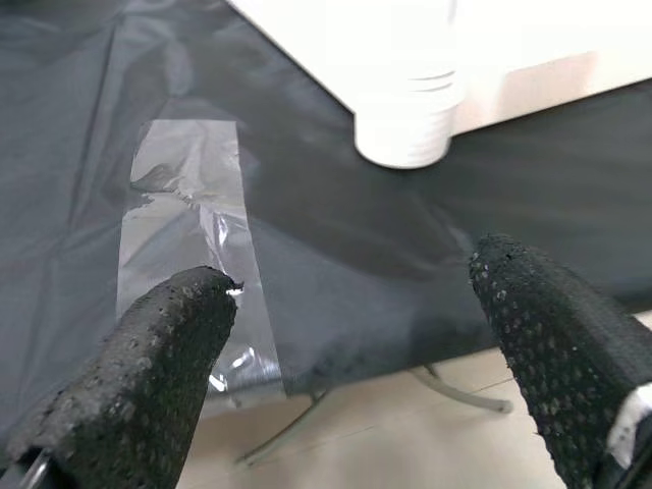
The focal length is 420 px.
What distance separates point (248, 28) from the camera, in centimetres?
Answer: Approx. 36.3 centimetres.
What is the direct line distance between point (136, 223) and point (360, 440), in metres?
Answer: Approx. 0.722 metres.
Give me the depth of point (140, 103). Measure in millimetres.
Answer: Approx. 291 millimetres.
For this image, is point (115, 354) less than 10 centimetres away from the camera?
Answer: Yes.
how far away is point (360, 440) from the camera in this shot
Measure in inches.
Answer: Approx. 31.5 inches.
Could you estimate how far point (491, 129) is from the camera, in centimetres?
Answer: Approx. 27.3 centimetres.
